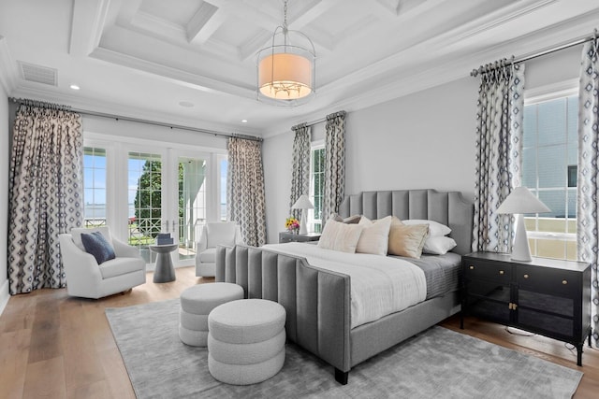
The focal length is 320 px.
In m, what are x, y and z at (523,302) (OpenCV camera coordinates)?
(1.80, 0.83, 2.57)

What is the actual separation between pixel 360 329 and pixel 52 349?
7.91 ft

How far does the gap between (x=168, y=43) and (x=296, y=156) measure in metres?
2.73

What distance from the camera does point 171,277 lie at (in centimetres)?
473

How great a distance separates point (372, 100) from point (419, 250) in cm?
230

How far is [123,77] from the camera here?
3.87 metres

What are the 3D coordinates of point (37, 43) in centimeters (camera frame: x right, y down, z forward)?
(-254, -152, 311)

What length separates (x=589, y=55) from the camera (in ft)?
8.56

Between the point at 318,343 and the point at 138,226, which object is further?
the point at 138,226

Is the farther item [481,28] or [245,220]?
[245,220]

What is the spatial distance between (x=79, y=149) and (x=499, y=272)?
537cm

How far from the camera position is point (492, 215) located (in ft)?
10.3

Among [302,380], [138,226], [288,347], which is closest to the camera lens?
[302,380]

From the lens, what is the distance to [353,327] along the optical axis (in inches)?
81.3

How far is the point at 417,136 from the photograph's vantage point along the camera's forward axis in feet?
12.9

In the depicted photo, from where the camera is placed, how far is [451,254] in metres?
3.30

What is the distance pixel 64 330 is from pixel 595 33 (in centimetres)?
518

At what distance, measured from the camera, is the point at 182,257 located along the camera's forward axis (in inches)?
231

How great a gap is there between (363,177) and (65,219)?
13.7ft

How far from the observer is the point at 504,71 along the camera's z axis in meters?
3.10

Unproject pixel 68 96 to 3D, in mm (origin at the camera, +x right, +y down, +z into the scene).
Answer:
(-3248, -1449, 4500)

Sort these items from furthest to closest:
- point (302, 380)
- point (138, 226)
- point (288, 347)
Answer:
point (138, 226) → point (288, 347) → point (302, 380)

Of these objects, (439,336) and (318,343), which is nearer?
(318,343)
